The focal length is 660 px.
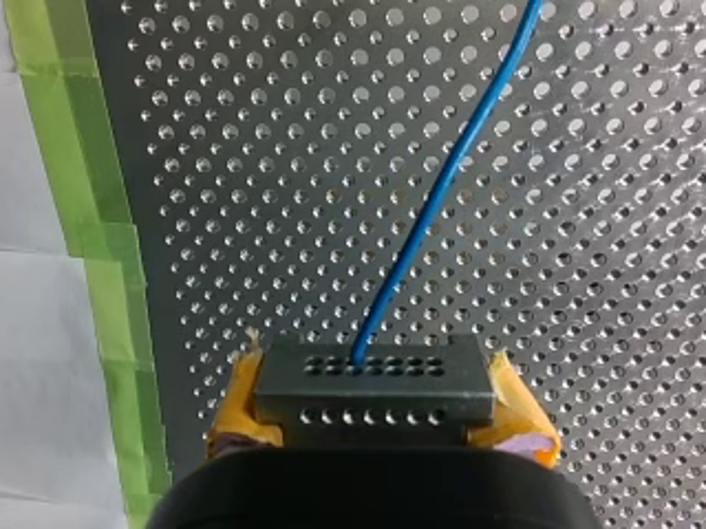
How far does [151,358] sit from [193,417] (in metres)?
0.06

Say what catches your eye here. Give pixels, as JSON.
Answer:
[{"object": "connector", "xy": [373, 395]}]

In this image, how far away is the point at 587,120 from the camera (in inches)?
14.51

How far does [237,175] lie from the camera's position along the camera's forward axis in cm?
41.1

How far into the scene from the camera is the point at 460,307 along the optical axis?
1.403ft

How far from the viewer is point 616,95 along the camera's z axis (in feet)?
1.19

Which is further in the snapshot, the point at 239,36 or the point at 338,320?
the point at 338,320

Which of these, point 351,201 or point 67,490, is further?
point 67,490

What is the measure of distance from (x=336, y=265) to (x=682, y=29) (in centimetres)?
23.3

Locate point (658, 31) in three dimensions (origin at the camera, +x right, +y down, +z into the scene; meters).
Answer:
(0.158, -0.120, 0.346)

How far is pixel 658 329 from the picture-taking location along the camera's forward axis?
16.32 inches

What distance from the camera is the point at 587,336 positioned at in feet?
1.39

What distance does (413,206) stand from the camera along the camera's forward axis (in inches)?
15.88

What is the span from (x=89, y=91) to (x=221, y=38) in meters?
0.09

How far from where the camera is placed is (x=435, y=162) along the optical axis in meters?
0.39

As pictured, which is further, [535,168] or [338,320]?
[338,320]

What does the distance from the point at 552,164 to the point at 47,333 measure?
0.37 metres

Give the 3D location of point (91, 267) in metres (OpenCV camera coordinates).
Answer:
(-0.177, 0.002, 0.455)
